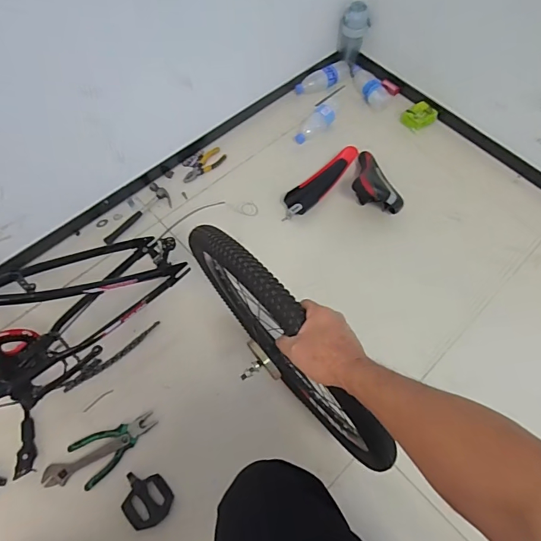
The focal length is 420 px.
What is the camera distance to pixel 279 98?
4.546 ft

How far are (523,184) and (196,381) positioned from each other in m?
1.10

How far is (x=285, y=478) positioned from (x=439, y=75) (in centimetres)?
133.2

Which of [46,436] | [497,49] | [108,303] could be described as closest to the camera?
[46,436]

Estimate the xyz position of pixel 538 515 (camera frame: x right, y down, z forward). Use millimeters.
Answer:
(171, 156, 274)

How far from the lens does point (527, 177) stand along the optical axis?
126.6 centimetres

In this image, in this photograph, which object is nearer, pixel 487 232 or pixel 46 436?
pixel 46 436

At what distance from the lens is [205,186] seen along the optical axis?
125.3cm

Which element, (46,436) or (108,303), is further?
(108,303)

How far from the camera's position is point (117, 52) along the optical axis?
39.17 inches

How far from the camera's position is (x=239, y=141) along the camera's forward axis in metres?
1.32

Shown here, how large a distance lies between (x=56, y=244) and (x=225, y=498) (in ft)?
2.94

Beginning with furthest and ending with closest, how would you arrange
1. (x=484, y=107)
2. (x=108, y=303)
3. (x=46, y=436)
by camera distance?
(x=484, y=107), (x=108, y=303), (x=46, y=436)

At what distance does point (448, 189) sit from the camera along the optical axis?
125.4 centimetres

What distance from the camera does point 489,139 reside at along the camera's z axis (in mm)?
1326

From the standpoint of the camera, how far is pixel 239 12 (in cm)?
112.1

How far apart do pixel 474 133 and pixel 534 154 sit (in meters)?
0.19

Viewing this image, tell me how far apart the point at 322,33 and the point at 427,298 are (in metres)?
0.91

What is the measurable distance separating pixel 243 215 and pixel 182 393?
0.51 m

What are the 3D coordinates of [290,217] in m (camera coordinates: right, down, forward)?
(0.058, -0.153, 1.212)

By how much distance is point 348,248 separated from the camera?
1232 mm

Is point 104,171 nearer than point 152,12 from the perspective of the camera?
No

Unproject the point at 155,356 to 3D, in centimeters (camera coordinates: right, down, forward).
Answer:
(-28.2, 20.9, 104.7)
